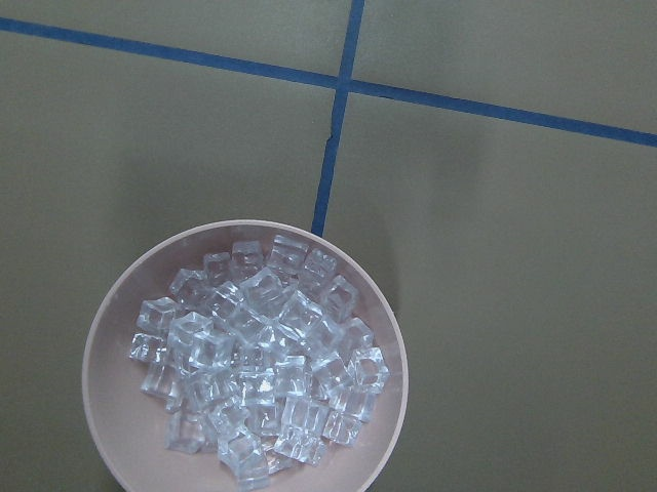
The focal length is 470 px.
farther from viewpoint point (129, 354) vs point (27, 439) - Point (27, 439)
point (315, 26) depth (from camera) - 38.9cm
camera depth of point (391, 107) - 39.1cm
spatial distance point (391, 107) to point (302, 451) - 27.7cm
